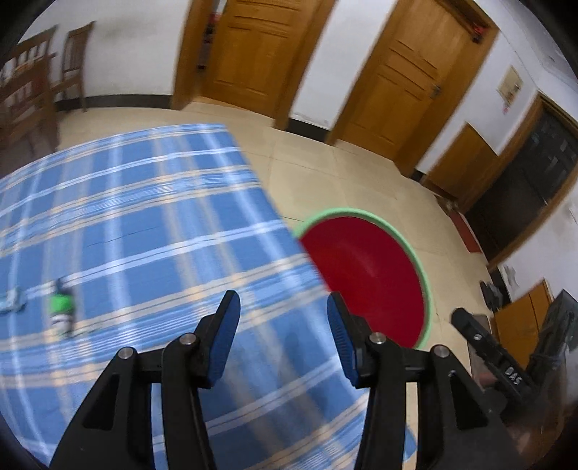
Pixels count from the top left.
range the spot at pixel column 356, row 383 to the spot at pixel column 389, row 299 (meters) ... 0.348
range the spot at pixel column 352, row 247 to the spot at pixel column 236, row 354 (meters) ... 0.291
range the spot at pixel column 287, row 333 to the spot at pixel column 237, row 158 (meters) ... 0.240
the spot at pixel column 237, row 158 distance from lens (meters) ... 0.297
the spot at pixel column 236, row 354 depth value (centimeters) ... 15.0
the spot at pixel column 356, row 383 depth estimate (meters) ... 0.065
